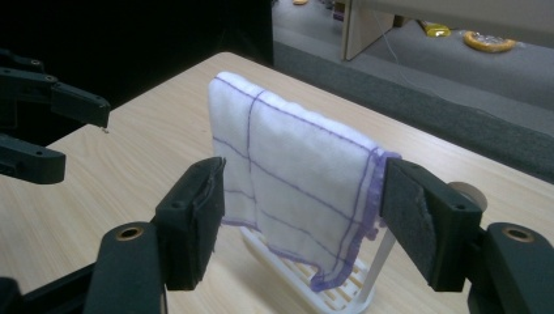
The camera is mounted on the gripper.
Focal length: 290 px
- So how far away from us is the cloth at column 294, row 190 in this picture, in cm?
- 17.9 centimetres.
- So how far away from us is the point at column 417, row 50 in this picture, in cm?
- 177.1 centimetres.
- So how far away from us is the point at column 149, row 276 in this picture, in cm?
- 5.2 centimetres.
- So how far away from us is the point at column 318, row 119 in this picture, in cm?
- 15.8 centimetres.
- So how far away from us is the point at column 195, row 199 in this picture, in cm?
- 7.5 centimetres.
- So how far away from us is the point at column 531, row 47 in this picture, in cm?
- 170.8 centimetres.
